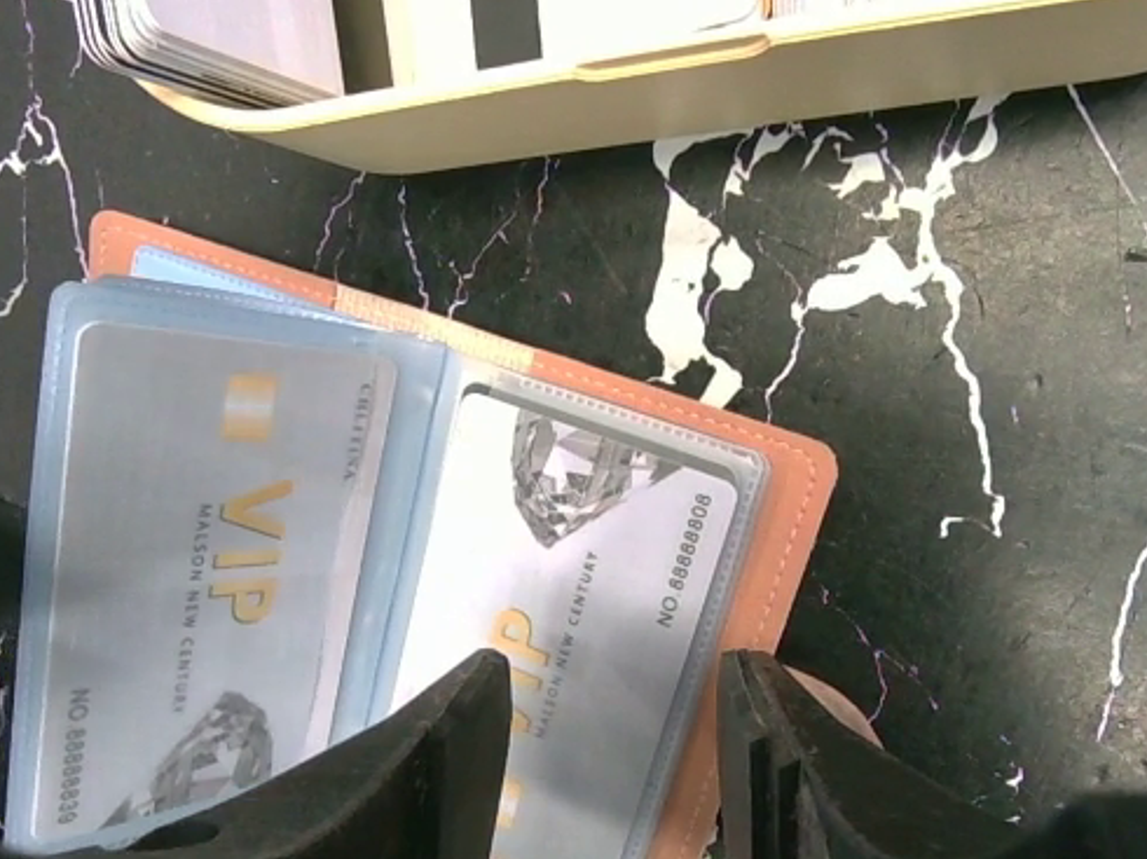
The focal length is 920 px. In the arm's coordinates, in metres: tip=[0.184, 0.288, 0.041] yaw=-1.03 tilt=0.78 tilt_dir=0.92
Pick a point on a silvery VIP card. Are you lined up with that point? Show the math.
Silvery VIP card: at (584, 541)
Spot straight below the gripper: (645, 642)
Error right in the image ≈ -0.012 m
Error up in the image ≈ 0.017 m
Image right, in the arm's axes = (cos(yaw), sin(yaw)) = (cos(-1.03), sin(-1.03)) = (0.515, -0.857)
Image up, in the arm's axes = (-sin(yaw), cos(yaw)) = (0.857, 0.515)
Move = error right * image right + error up * image up = -0.012 * (0.515, -0.857) + 0.017 * (0.857, 0.515) = (0.008, 0.019) m
New position = tip + move = (0.184, 0.288) + (0.008, 0.019) = (0.192, 0.307) m
Distance to move = sqrt(0.008^2 + 0.019^2) = 0.021 m
Lined up (within 0.02 m)? 0.021 >= 0.02, so no
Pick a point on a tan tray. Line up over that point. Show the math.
Tan tray: at (965, 45)
Spot straight below the gripper: (645, 642)
Error right in the image ≈ 0.049 m
Error up in the image ≈ 0.087 m
Image right, in the arm's axes = (cos(yaw), sin(yaw)) = (cos(-1.03), sin(-1.03)) = (0.515, -0.857)
Image up, in the arm's axes = (-sin(yaw), cos(yaw)) = (0.857, 0.515)
Move = error right * image right + error up * image up = 0.049 * (0.515, -0.857) + 0.087 * (0.857, 0.515) = (0.100, 0.003) m
New position = tip + move = (0.184, 0.288) + (0.100, 0.003) = (0.284, 0.291) m
Distance to move = sqrt(0.100^2 + 0.003^2) = 0.100 m
Lined up to begin with (within 0.02 m)? 0.100 >= 0.02, so no
